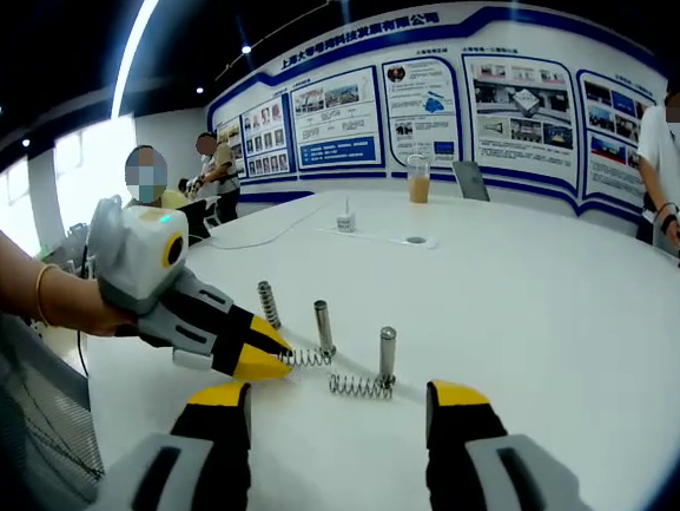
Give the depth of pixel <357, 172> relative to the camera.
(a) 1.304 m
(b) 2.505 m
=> (b)
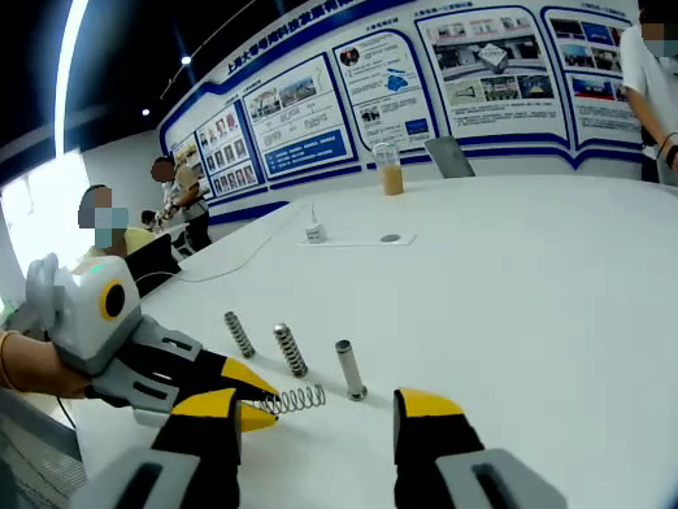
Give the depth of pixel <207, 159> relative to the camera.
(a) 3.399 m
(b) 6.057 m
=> (a)
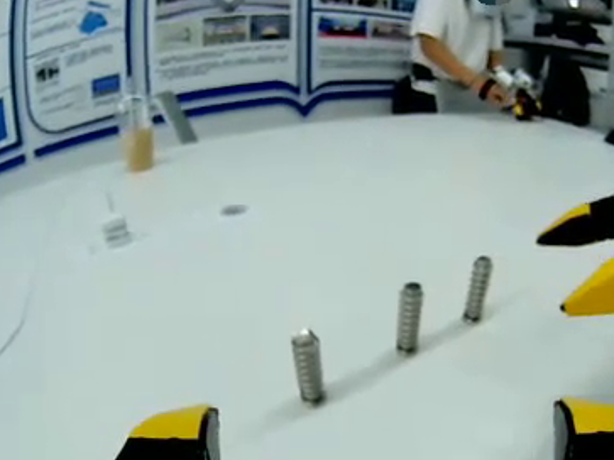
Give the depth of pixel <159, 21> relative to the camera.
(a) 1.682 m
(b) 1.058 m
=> (a)
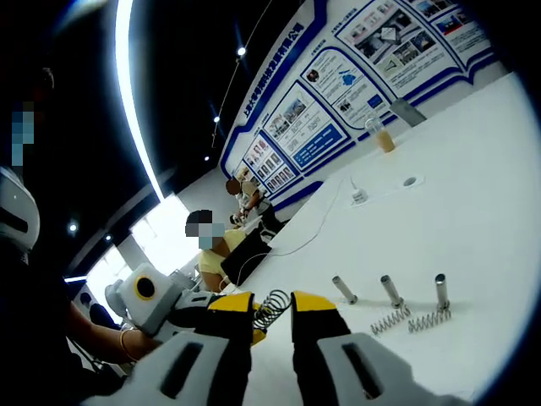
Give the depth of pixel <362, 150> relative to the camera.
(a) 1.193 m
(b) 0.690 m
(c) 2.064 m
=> (c)
